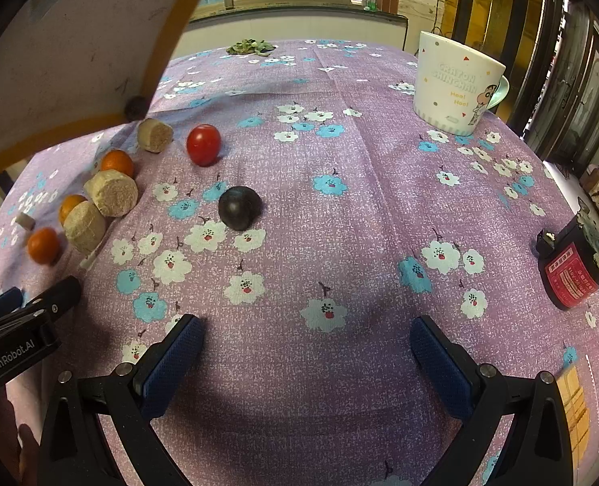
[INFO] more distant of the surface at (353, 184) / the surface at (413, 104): surface at (413, 104)
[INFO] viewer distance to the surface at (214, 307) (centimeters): 11.6
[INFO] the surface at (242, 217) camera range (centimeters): 13.8
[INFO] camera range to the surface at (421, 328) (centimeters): 9.3
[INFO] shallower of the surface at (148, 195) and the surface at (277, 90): surface at (148, 195)
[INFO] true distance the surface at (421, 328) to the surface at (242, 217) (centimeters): 10.9
